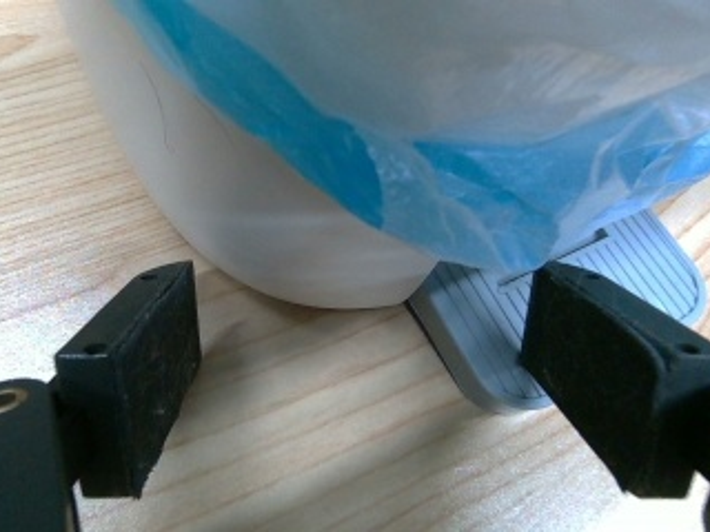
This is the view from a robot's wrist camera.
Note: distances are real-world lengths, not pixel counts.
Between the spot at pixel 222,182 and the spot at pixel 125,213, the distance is 0.058 meters.
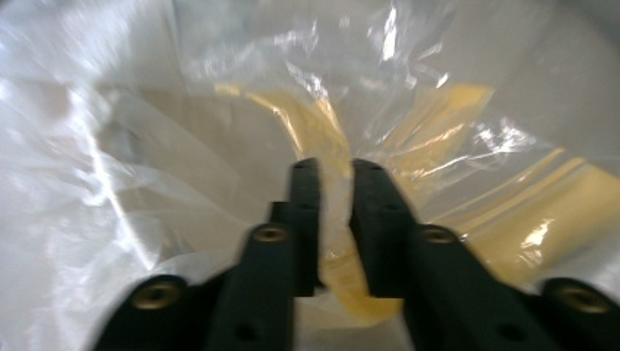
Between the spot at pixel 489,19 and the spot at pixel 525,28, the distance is 0.017 meters.
